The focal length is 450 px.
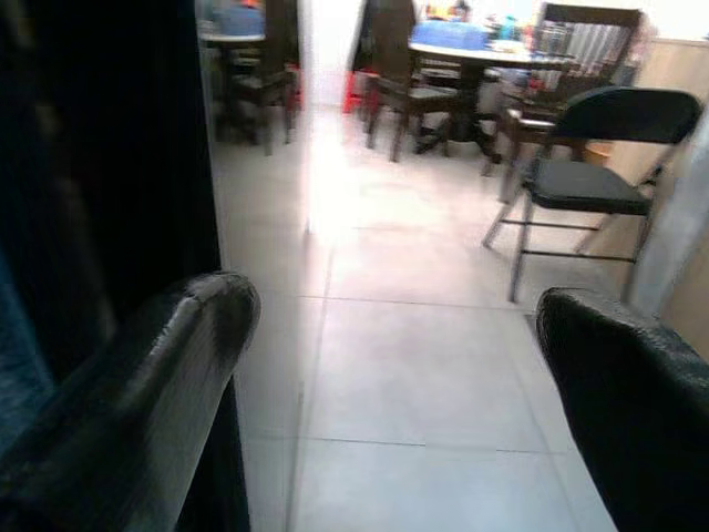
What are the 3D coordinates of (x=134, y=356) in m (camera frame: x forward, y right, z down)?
(0.063, -0.031, 0.013)

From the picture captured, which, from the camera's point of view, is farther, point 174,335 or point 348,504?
point 348,504

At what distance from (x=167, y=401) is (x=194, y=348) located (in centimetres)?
1.0

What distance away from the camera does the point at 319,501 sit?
2.892 ft

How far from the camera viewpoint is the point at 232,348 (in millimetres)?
90

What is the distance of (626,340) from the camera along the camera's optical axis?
0.238 ft

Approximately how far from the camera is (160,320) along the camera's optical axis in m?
0.070

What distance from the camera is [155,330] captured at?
6.8cm

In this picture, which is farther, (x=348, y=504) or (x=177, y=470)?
(x=348, y=504)

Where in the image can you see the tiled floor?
(421, 365)

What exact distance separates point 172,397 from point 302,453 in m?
0.984

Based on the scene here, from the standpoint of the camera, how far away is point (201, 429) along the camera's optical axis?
77 mm

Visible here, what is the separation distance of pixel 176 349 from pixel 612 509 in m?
0.077

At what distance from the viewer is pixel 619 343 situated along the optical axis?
0.243ft

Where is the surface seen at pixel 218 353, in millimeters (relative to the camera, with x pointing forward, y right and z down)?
(82, -25, 16)

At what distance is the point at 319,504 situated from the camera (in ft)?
2.873
